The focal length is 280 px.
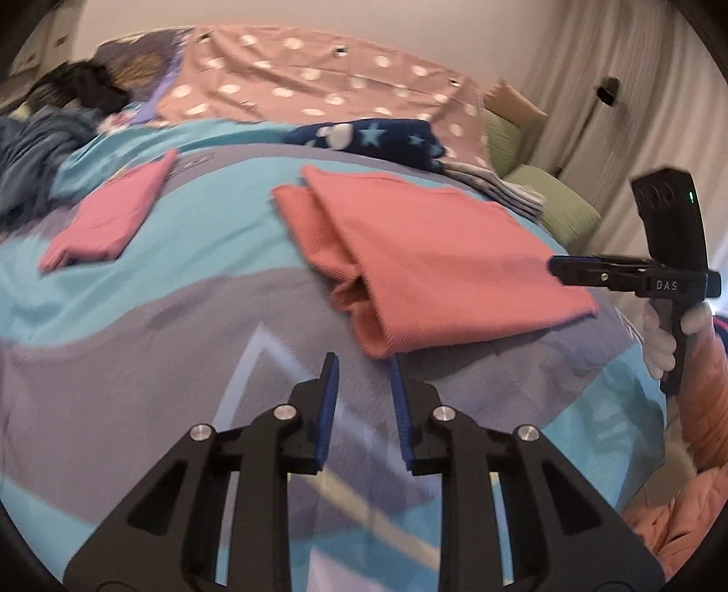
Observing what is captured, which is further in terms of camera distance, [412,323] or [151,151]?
[151,151]

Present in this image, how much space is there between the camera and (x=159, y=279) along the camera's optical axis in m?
0.18

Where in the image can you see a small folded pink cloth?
[109, 219]

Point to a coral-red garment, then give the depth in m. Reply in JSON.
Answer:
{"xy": [423, 255], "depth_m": 0.223}

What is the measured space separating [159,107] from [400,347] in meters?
1.04

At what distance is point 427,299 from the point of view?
173 millimetres

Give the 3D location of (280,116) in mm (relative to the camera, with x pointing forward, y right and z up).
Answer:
(691, -247, 508)

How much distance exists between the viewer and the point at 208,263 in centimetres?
19.2

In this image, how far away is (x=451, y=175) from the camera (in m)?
0.62

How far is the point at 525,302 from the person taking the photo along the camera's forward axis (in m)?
0.23

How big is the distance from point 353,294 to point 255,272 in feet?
0.23

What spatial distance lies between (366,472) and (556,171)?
180.2cm

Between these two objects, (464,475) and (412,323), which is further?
(412,323)

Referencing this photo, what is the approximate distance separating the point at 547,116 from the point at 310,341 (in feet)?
6.26

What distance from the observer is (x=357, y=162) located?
0.43 metres

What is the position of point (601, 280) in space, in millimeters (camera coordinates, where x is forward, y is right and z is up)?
(147, 170, 5)

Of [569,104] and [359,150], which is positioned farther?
[569,104]

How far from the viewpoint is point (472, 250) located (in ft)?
0.88

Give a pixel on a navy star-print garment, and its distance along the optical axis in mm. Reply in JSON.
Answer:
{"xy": [364, 139], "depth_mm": 519}

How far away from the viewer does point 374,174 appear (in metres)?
0.35
